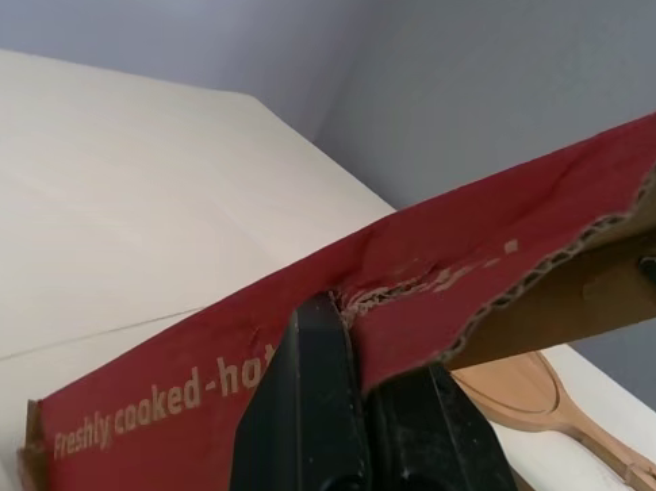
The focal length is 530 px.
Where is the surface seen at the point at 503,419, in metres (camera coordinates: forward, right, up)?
(0.411, 0.133, -0.133)

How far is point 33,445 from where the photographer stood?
0.178 metres

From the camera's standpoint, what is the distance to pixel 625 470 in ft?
1.407

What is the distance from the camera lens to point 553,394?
0.474 m

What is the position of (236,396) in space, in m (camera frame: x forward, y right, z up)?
(0.110, -0.019, -0.032)

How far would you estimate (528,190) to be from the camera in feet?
0.262

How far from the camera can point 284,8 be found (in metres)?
0.818

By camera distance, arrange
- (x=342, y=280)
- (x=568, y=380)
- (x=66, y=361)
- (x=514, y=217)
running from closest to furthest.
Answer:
(x=514, y=217)
(x=342, y=280)
(x=66, y=361)
(x=568, y=380)

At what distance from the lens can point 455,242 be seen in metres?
0.085

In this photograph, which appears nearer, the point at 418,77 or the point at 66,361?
the point at 66,361

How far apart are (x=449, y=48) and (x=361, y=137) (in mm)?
186

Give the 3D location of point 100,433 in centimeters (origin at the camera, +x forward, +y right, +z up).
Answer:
(14.9, -6.6, -5.5)

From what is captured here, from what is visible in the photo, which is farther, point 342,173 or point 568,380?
point 342,173

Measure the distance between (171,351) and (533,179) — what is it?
92 mm

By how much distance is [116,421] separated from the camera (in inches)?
5.62

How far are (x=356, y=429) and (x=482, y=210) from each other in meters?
0.041

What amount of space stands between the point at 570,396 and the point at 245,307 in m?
0.490

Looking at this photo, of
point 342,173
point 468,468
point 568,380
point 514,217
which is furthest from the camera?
point 342,173

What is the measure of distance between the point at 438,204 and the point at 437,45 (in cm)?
81.0

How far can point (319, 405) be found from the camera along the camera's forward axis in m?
0.063

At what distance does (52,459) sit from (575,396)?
48.6cm

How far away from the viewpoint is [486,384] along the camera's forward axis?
433 millimetres
